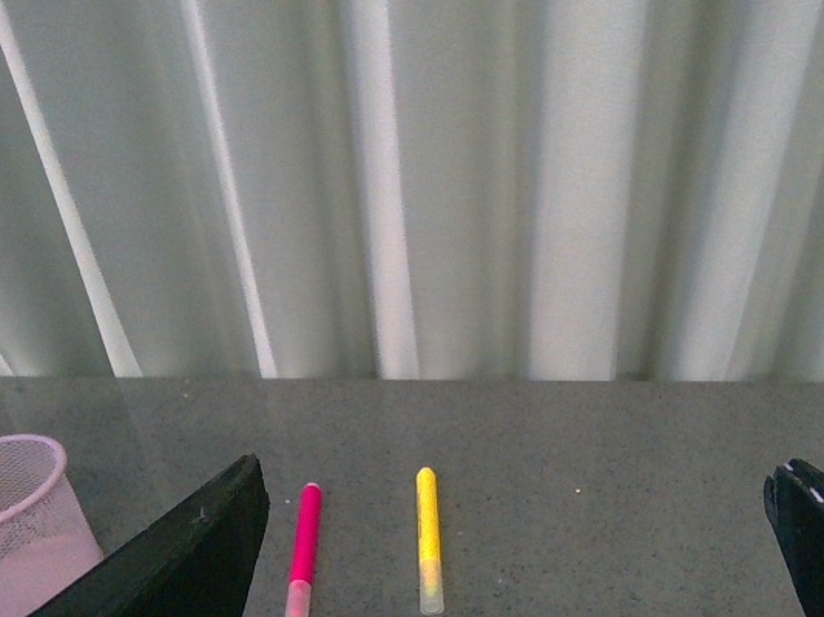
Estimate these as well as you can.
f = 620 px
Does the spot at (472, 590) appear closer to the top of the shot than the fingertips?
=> no
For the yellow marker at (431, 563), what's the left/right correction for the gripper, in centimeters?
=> 2.7 left
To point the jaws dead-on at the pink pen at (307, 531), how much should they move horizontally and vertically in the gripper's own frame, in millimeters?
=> 120 left, 282 down
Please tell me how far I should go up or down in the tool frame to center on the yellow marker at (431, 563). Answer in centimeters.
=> 28.3 down
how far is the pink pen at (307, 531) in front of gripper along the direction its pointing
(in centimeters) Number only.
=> 24.6
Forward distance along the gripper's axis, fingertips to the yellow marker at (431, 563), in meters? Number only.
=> 0.218
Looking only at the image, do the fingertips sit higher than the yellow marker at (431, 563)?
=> yes
